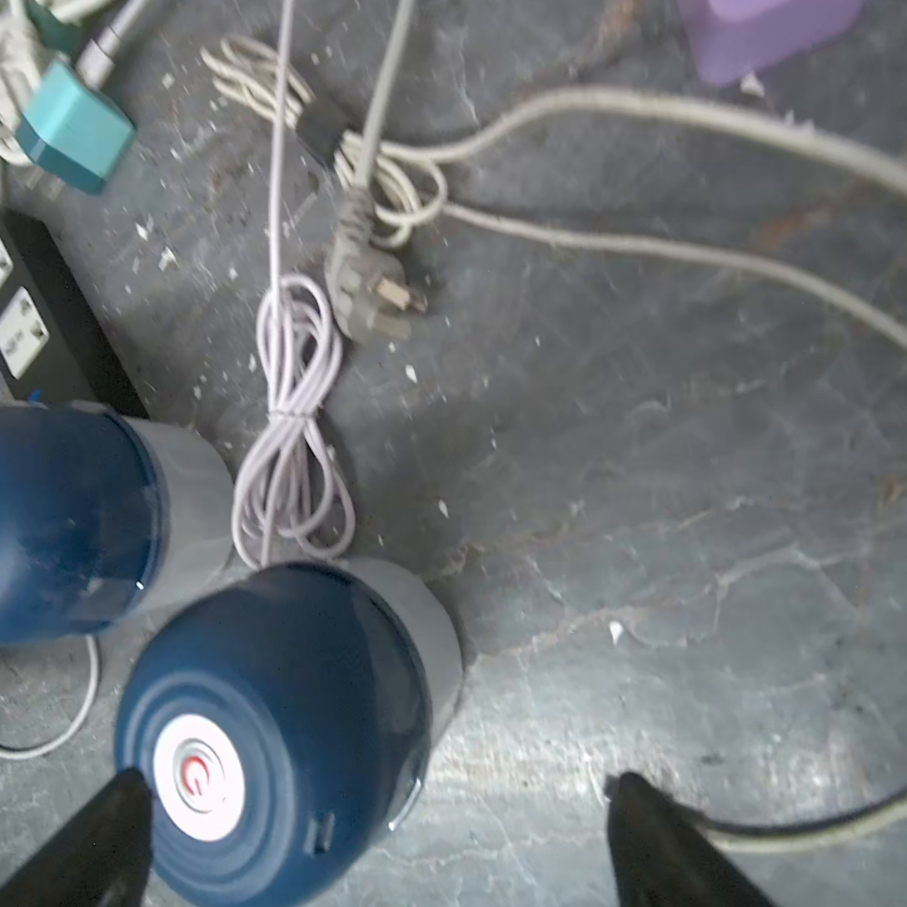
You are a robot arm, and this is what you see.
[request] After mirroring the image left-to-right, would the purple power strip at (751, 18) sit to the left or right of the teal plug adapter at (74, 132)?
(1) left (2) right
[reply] 1
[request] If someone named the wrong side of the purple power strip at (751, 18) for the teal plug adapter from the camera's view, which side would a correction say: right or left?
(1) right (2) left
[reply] 2
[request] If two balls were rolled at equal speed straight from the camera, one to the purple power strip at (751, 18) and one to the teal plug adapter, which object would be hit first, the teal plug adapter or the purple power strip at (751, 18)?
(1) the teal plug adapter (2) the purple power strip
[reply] 2
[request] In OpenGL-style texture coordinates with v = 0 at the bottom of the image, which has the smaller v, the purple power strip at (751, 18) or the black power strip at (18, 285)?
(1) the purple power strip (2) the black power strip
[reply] 2
